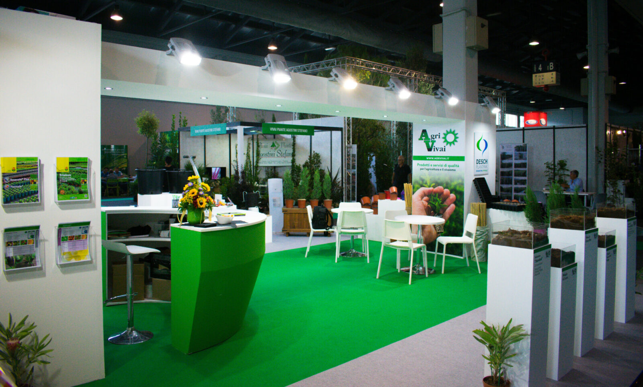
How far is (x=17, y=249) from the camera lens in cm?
280

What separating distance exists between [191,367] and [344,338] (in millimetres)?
1339

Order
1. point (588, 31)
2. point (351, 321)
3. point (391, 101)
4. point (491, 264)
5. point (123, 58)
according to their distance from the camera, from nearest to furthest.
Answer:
point (491, 264) → point (123, 58) → point (351, 321) → point (391, 101) → point (588, 31)

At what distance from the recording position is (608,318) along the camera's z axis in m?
3.97

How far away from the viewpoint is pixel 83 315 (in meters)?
3.06

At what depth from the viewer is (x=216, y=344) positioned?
3.77 metres

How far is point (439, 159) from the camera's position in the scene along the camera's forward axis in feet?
25.0

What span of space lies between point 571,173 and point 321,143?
6164 mm

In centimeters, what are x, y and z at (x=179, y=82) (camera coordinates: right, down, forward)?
(-131, -102, 401)

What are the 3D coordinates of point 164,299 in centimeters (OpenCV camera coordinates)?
(-178, 120, 497)

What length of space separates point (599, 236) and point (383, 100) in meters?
3.15

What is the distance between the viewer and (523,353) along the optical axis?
2832 millimetres

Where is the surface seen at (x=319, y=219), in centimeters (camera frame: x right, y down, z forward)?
(-4, 50, 829)

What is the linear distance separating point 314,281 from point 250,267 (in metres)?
2.06

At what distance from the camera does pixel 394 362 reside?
11.2 feet

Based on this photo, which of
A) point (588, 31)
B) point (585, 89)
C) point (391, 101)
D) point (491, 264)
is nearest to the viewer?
point (491, 264)

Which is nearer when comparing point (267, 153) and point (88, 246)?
point (88, 246)

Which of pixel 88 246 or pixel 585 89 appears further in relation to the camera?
pixel 585 89

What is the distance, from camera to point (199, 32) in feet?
43.3

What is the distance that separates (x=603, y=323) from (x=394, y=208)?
4.84 meters

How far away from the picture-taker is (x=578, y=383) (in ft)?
10.2

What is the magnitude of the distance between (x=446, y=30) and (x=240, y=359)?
667 cm

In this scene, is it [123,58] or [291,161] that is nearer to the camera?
[123,58]
